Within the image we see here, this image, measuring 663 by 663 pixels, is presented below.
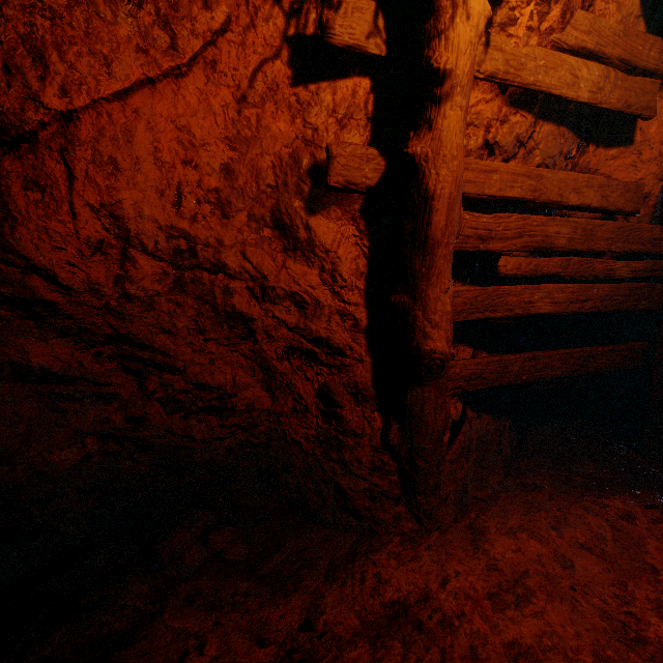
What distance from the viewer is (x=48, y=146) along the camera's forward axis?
157 cm

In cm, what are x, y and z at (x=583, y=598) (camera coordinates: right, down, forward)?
(132, 140, 174)

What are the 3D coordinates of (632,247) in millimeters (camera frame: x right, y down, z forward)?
(2488, -698, 2740)

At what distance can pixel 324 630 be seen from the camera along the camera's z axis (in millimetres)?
1591

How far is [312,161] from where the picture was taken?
6.44 feet

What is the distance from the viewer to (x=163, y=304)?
2.04m

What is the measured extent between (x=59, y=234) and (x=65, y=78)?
733mm

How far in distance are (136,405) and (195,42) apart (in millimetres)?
2170

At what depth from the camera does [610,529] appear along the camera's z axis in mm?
2188

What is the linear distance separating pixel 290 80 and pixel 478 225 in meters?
1.46

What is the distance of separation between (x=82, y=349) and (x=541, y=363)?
3.20m

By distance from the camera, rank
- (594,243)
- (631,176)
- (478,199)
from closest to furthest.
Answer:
1. (478,199)
2. (594,243)
3. (631,176)

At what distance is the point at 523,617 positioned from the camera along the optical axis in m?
1.59

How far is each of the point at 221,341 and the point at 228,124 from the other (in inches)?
51.2

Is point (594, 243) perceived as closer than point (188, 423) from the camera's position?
No

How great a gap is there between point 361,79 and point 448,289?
1.32 m

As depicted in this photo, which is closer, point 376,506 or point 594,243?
point 376,506

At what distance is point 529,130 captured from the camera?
2434 mm

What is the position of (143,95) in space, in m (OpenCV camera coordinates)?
(-1.00, -1.25, 1.75)

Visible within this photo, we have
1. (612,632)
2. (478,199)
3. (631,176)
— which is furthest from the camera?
(631,176)

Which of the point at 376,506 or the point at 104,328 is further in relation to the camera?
the point at 376,506

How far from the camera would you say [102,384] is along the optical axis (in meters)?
2.06

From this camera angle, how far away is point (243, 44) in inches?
74.5
